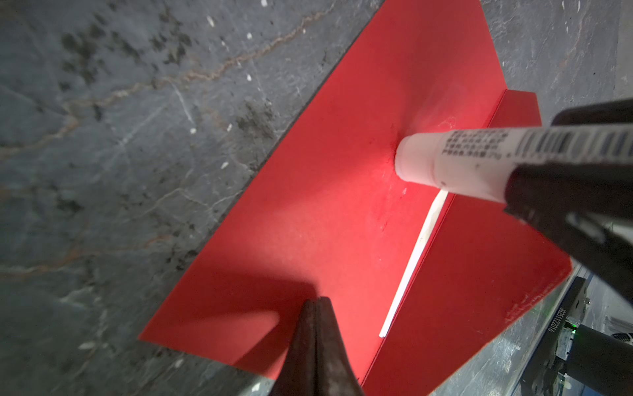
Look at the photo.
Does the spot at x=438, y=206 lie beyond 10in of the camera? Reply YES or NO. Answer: NO
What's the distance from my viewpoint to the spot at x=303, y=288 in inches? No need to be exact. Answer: Approx. 4in
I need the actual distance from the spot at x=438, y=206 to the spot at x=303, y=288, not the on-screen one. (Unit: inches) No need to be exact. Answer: Approx. 4in
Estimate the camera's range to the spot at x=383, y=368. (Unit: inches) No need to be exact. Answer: Approx. 5in
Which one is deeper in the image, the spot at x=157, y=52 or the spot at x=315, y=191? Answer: The spot at x=315, y=191
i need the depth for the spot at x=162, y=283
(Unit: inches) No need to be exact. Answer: Approx. 3in
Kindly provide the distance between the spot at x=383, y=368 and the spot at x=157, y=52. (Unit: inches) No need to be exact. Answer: Approx. 6in
